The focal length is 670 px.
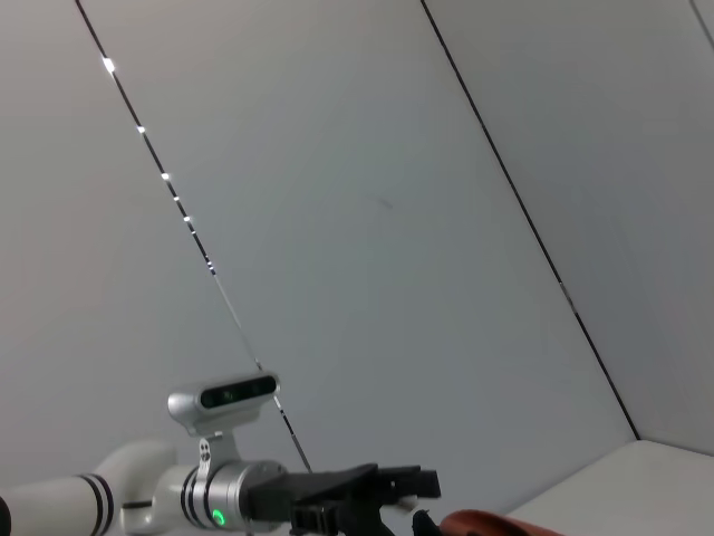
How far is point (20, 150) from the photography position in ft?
2.632

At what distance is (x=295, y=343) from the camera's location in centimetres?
83.9

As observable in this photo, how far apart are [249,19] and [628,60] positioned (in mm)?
469

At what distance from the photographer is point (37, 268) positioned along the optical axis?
79.4cm

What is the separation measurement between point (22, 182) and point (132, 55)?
0.661 ft

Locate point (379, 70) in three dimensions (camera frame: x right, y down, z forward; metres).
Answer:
(0.020, -0.262, 0.894)

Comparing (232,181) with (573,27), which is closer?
(573,27)

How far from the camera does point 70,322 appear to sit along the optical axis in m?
0.795

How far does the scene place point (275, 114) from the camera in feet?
2.831

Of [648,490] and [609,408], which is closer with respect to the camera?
[648,490]

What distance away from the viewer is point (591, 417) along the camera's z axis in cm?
89.3

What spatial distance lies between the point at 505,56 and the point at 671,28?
24.9cm

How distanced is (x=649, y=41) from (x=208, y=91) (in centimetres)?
51.0

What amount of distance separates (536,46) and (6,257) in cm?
65.2

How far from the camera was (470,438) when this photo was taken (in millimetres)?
865

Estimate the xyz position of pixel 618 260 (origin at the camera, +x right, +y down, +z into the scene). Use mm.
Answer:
(292, -10, 781)

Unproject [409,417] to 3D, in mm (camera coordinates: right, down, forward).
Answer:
(57, 186, 855)

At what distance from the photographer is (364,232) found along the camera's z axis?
869 mm

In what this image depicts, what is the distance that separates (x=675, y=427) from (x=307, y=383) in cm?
43.8

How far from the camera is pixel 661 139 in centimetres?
65.5

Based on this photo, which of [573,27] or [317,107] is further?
[317,107]
